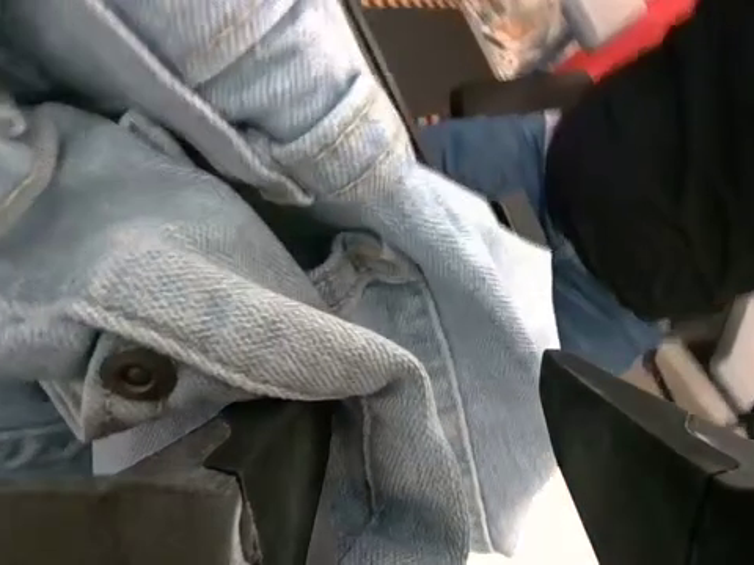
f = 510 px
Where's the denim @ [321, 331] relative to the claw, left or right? left
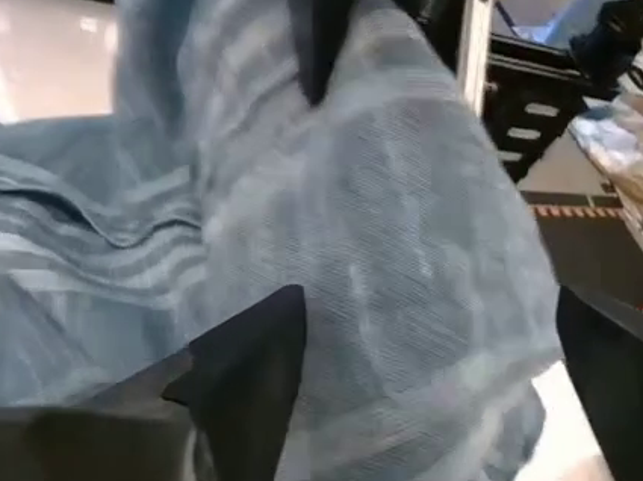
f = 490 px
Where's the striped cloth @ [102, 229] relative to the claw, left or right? left
